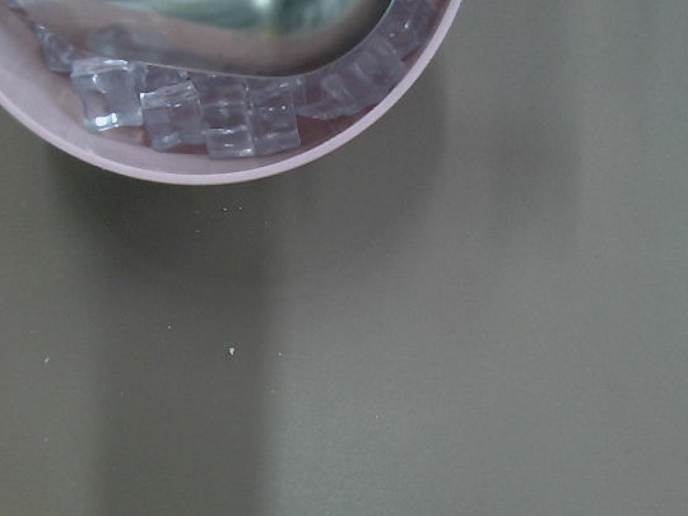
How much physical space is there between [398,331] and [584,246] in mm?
106

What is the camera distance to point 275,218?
309 mm

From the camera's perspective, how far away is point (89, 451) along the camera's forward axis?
318mm

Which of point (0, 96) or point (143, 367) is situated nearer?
point (0, 96)

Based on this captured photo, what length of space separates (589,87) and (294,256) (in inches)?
6.88

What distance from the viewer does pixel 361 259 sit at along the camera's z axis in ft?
1.01

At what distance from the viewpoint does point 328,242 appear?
1.014 feet

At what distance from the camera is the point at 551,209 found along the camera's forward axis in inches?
11.96

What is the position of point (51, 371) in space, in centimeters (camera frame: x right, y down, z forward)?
(-15.6, 6.1, 31.7)

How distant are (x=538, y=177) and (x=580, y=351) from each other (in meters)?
0.09

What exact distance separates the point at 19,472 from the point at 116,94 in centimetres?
21.4

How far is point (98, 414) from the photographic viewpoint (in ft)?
1.04

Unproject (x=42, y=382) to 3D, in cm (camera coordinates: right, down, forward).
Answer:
(-16.1, 6.7, 31.8)

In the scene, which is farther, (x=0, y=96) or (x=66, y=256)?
(x=66, y=256)

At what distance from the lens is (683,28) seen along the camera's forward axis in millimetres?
298

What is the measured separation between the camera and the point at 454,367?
1.014ft

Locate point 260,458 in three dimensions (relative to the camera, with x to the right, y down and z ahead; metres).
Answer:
(-0.045, 0.107, 0.315)

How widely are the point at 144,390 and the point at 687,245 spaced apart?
0.969 feet

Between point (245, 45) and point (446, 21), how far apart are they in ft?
0.24

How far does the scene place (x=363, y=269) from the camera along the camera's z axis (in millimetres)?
309
